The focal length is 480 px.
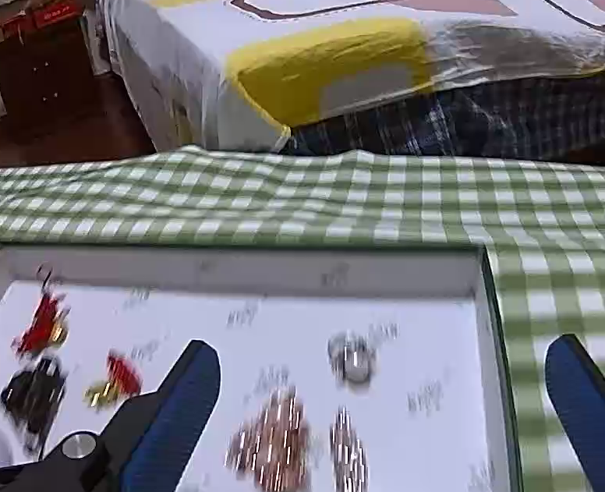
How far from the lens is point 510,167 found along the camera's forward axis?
36.7cm

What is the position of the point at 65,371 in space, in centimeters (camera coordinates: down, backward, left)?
(7.0, -24.0, 13.6)

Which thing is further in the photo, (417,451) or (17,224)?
(17,224)

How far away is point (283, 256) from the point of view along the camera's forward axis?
0.247 m

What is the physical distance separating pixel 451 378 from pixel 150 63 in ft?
2.379

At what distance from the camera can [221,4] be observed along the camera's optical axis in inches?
24.56

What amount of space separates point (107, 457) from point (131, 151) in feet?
5.435

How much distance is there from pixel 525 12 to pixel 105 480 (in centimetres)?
70.7

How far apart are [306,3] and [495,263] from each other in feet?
1.512

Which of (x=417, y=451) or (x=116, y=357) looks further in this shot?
(x=116, y=357)

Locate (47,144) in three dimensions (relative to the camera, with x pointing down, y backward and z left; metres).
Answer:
(-0.405, -1.793, 1.100)

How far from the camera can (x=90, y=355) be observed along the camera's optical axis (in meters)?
0.247

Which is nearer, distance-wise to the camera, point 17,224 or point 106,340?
point 106,340

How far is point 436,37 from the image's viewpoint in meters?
0.456

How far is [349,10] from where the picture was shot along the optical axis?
510mm

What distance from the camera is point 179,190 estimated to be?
0.385 m

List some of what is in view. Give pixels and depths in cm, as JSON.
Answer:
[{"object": "jewelry", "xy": [270, 448], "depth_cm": 17.7}, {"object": "white tray", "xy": [492, 359], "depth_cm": 18.4}]

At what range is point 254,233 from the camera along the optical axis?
11.46 inches
